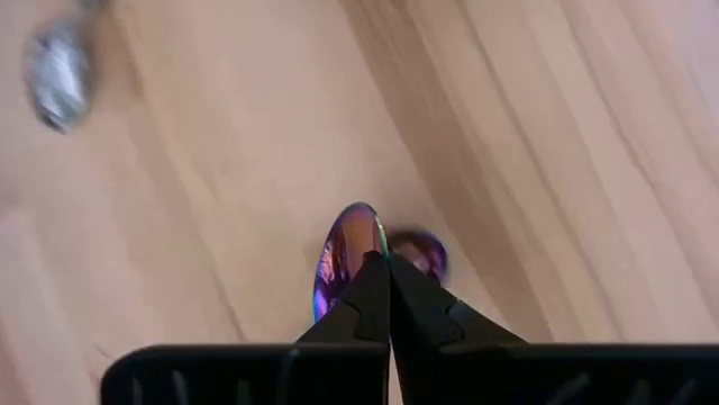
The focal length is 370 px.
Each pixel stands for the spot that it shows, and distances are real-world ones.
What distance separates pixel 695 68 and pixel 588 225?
0.263ft

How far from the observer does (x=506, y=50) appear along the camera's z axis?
0.17 m

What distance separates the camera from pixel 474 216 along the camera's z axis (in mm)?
168

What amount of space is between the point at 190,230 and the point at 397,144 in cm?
11.4

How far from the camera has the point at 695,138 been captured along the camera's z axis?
0.510 feet

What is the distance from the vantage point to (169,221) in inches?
7.44

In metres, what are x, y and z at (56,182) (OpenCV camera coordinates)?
(-0.165, -0.012, 0.198)

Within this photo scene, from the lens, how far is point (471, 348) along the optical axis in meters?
0.06

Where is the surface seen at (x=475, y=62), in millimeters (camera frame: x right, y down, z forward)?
(55, -65, 167)

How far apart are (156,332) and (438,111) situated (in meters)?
0.18

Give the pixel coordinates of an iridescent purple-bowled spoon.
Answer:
(345, 253)

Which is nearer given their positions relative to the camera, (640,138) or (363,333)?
(363,333)

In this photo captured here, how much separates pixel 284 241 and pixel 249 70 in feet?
0.29

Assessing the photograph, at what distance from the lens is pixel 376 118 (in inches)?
6.84

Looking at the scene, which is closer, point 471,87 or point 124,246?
point 471,87

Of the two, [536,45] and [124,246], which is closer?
[536,45]

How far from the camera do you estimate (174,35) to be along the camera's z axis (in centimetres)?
18.7

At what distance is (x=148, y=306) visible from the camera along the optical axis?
192 millimetres
